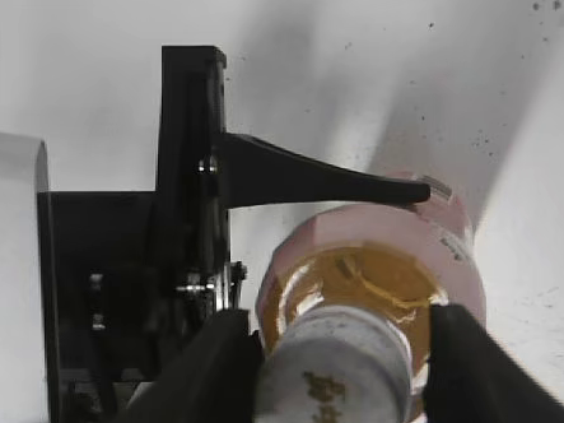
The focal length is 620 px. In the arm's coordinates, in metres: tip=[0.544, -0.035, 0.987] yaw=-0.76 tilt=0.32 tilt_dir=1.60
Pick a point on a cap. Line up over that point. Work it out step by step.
Cap: pixel (331, 407)
Spot straight below the gripper: (342, 353)
Gap right in the picture ≈ 0.001 m
Gap up in the picture ≈ -0.006 m
Picture right, in the arm's axes = (cos(yaw), sin(yaw)) = (cos(-0.76), sin(-0.76)) = (0.725, -0.689)
Picture up, in the arm's axes = (-sin(yaw), cos(yaw)) = (0.689, 0.725)
Move = gap right × picture right + gap up × picture up = 0.001 × (0.725, -0.689) + (-0.006) × (0.689, 0.725) = (-0.003, -0.005) m
New position = tip + move = (0.544, -0.035) + (-0.003, -0.005) = (0.541, -0.040) m
Length of the move = √((-0.003)² + (-0.005)²) = 0.006 m
Already lined up (within 0.02 m)? 0.006 < 0.02, so yes
